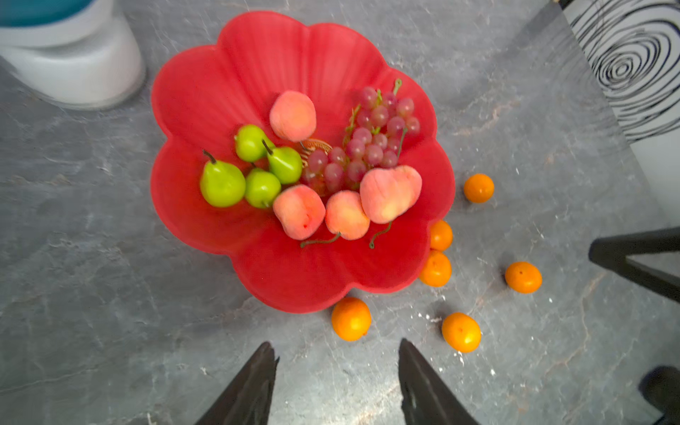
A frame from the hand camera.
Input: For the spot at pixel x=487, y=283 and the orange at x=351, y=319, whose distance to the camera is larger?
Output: spot at pixel x=487, y=283
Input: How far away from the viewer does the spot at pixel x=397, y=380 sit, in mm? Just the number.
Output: 214
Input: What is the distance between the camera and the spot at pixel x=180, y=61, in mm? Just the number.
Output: 179
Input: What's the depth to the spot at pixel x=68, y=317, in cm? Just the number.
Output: 16.1
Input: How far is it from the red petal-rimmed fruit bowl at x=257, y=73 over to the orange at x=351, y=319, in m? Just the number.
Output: 0.225
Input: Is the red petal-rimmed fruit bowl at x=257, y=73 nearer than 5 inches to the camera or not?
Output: nope
